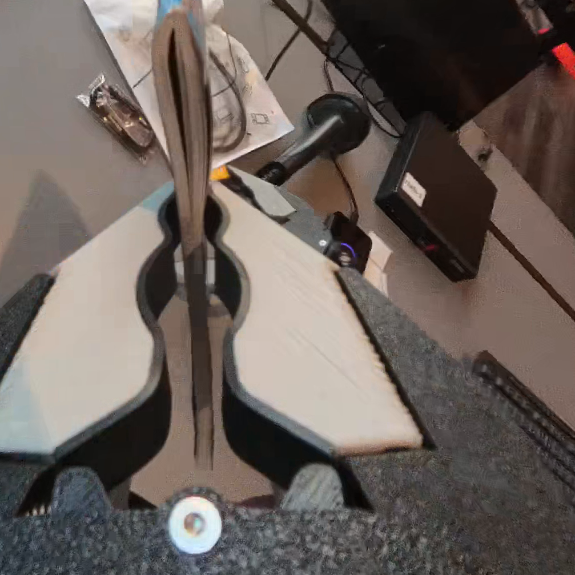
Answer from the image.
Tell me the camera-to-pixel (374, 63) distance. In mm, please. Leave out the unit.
685

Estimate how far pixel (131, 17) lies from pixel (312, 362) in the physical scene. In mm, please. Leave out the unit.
472

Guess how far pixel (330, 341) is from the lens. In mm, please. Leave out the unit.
85

